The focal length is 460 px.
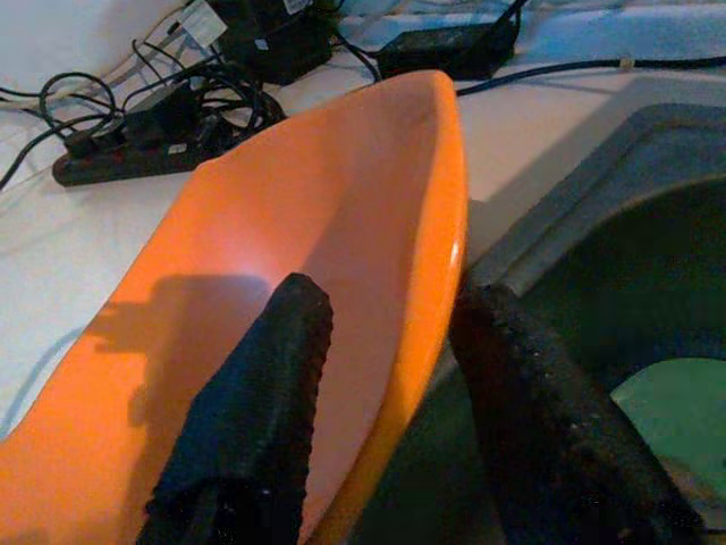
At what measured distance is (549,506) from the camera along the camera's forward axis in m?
0.062

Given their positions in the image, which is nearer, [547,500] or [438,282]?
[547,500]

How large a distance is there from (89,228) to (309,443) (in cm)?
48.0

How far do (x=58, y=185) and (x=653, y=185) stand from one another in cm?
64.7

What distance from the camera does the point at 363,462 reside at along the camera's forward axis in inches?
2.77

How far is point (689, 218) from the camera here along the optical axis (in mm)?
262

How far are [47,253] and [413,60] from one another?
1.360 feet

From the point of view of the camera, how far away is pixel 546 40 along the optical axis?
39.5 cm

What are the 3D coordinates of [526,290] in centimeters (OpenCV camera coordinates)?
(8.7, 1.3, 23.6)

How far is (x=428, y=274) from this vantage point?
85mm

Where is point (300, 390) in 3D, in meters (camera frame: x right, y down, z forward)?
(-0.009, 0.018, 0.067)

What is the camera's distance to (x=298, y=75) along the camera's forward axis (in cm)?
58.0

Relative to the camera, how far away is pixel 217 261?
22.1cm

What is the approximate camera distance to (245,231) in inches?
8.69

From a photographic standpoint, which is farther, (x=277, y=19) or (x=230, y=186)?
(x=277, y=19)

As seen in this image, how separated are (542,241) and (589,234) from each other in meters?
0.026

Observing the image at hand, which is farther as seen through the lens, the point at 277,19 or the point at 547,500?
the point at 277,19

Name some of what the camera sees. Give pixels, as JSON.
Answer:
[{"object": "hollow", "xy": [369, 204]}]
